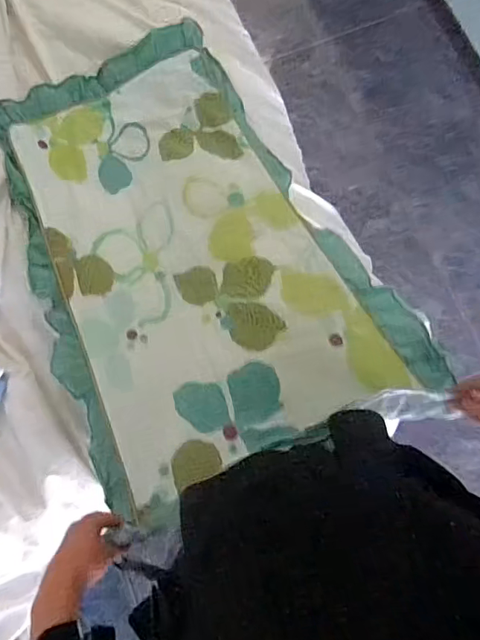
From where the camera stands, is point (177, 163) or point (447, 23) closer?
point (177, 163)

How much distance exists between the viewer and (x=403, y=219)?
1.48 m

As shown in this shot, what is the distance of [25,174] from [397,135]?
1.11m

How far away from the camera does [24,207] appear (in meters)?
0.75

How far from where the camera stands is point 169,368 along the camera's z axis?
2.286 feet

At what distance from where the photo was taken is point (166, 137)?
80.7 centimetres

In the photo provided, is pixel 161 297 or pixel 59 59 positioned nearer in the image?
pixel 161 297

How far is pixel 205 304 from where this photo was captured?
0.72 metres

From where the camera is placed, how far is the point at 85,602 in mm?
476

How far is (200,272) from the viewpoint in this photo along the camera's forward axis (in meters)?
0.73

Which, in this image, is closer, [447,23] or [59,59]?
[59,59]

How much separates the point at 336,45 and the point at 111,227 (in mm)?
1183

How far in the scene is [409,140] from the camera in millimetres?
1433

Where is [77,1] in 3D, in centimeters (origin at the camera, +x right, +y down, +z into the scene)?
(-30.9, -60.5, 83.9)

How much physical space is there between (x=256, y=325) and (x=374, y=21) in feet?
4.40

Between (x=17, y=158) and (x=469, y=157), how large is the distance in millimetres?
1238

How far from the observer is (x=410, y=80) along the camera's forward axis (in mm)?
1478

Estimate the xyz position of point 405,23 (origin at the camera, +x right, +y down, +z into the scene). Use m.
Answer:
(0.511, -0.934, 1.509)

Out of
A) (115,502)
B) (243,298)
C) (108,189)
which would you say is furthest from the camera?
(108,189)

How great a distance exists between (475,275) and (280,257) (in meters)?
0.93

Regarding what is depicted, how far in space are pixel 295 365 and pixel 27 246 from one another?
0.47 metres

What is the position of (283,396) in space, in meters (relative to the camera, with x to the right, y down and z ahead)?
(0.054, 0.099, 0.659)

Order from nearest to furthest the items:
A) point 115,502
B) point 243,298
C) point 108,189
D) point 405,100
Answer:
1. point 115,502
2. point 243,298
3. point 108,189
4. point 405,100
